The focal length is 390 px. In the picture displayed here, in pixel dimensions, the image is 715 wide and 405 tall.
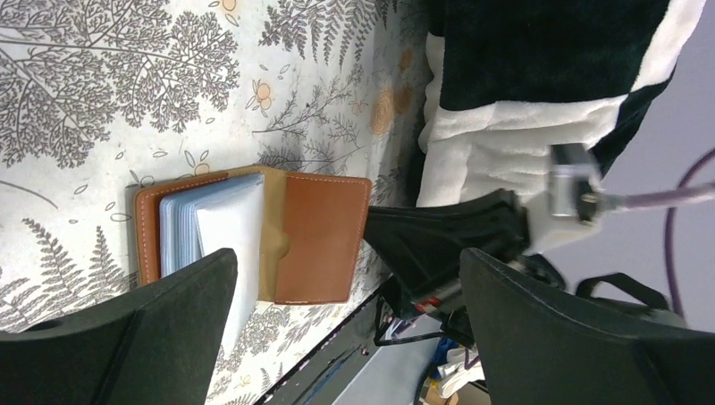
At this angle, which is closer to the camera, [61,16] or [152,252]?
[61,16]

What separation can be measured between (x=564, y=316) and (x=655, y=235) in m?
0.732

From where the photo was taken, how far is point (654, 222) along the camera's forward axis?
2.105 feet

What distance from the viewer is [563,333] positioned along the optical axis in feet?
0.251

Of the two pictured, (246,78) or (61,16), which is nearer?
(61,16)

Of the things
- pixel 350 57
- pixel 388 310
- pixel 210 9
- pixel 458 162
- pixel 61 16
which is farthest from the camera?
pixel 388 310

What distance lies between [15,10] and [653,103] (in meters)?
0.741

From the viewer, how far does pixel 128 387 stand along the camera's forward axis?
0.076 meters

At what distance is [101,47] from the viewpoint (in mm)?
154

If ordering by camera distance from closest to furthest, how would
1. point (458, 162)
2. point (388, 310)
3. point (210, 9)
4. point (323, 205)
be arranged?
point (210, 9), point (323, 205), point (458, 162), point (388, 310)

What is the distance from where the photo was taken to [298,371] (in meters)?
0.391

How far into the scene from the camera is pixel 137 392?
79 mm

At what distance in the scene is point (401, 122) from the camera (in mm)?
405

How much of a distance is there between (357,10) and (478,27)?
0.291 feet

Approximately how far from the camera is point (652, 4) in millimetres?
251

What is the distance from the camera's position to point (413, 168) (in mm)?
467

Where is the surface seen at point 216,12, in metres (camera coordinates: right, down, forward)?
(-0.071, -0.095, 0.191)

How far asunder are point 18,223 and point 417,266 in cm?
24.0

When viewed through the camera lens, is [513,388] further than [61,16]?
No

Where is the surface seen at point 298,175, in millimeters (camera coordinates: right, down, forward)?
(-40, -18, 259)

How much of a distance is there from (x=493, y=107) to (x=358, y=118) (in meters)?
0.112

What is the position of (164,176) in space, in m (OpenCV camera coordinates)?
(-0.099, -0.013, 0.196)
